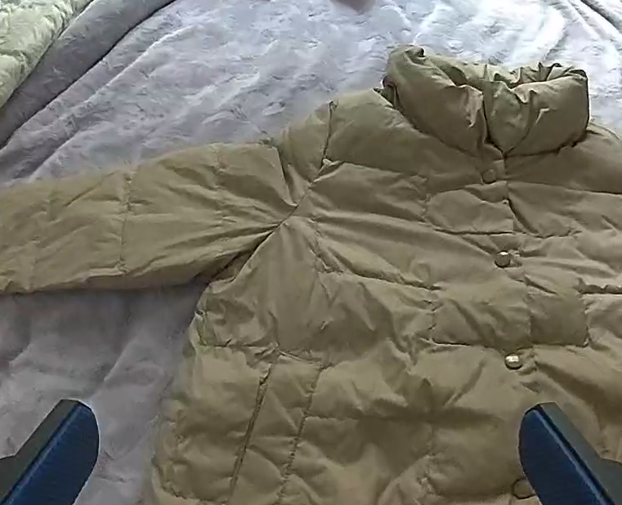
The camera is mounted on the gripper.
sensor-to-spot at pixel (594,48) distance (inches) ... 25.0
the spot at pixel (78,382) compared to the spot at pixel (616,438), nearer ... spot at pixel (616,438)
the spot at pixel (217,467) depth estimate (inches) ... 13.3
